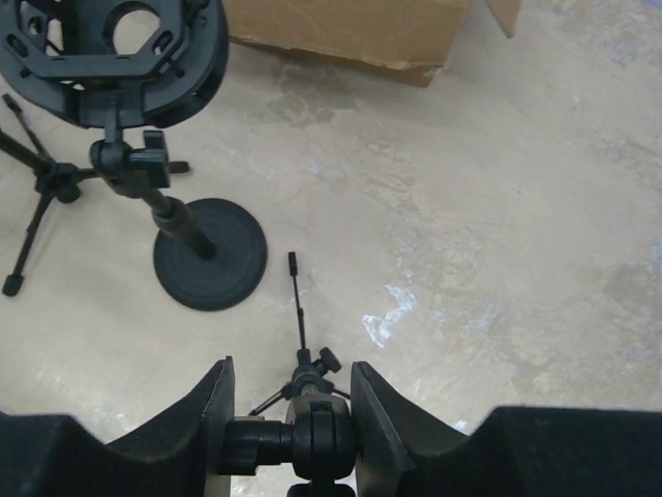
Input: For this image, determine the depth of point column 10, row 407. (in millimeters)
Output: 396 mm
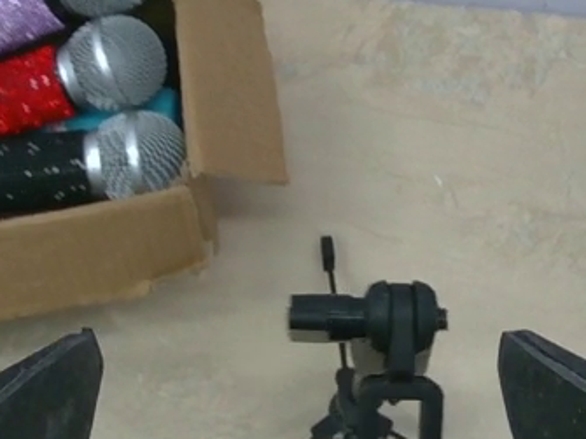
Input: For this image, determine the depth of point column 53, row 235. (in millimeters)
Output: 374 mm
